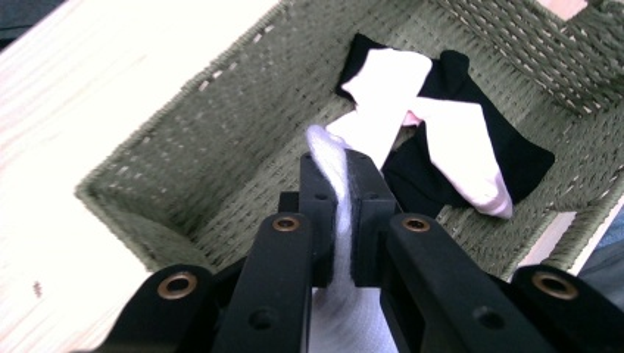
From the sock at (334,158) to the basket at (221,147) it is 0.229 m.
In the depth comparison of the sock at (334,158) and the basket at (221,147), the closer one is the sock.
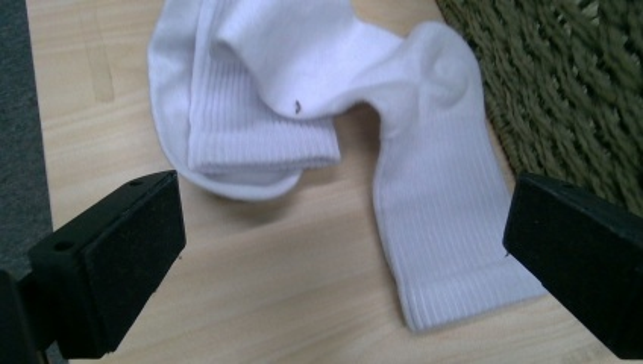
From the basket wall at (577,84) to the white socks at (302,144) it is 0.119 m.
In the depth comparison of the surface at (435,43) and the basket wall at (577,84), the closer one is the basket wall at (577,84).
